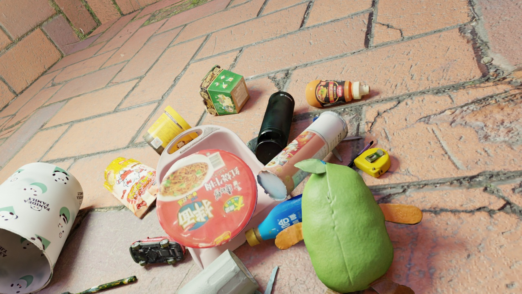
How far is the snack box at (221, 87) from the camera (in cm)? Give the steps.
Opposite edges: (218, 65), (218, 115)
Physical span across the view ≈ 14.6 cm
Span in pixels = 115 − 65 = 50 px
Focal length ≈ 370 px
Depth = focal length × physical span / span in pixels = 370 × 14.6 / 50 = 108.0 cm
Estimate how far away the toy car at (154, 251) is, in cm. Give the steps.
Opposite edges: (129, 252), (185, 249)
Physical span across the view ≈ 11.4 cm
Span in pixels = √((185 − 129)² + (252 − 249)²) = 56 px
Depth = focal length × physical span / span in pixels = 370 × 11.4 / 56 = 75.3 cm
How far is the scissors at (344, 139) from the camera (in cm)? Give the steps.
Opposite edges: (312, 119), (362, 138)
Physical span across the view ≈ 11.7 cm
Span in pixels = √((362 − 312)² + (138 − 119)²) = 53 px
Depth = focal length × physical span / span in pixels = 370 × 11.7 / 53 = 81.7 cm
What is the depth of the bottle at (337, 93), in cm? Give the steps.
Opposite edges: (305, 91), (370, 91)
Physical span across the view ≈ 15.5 cm
Span in pixels = 370 − 305 = 65 px
Depth = focal length × physical span / span in pixels = 370 × 15.5 / 65 = 88.2 cm
